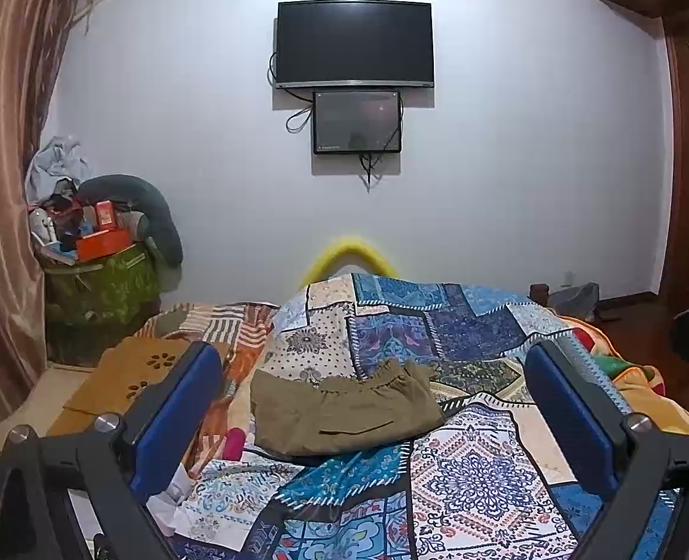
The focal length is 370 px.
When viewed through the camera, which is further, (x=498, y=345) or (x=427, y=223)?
(x=427, y=223)

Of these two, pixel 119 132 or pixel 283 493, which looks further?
pixel 119 132

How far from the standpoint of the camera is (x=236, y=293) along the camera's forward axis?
5.849ft

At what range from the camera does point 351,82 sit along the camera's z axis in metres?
1.434

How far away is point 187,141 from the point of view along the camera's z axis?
1.544m

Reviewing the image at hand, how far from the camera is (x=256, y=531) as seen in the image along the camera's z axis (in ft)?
1.192

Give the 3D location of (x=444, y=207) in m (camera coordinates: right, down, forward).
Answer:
(0.481, -0.347, 1.699)

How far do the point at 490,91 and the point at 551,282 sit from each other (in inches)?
43.87

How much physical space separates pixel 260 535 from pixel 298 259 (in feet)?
4.757

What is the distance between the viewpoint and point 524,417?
1.675ft

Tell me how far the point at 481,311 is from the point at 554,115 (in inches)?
53.96

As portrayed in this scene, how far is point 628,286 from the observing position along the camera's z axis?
1.935 meters

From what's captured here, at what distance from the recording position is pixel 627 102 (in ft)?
5.020

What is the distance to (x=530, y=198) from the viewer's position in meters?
1.703

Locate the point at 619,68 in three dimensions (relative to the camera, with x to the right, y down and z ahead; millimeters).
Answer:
(1638, -1228, 1459)

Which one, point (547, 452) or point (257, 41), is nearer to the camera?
point (547, 452)

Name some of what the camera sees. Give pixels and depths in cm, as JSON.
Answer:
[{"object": "patchwork bedspread", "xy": [479, 477], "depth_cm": 38.8}, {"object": "TV", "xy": [354, 44], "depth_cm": 138.0}]

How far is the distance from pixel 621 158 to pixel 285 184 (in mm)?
1940
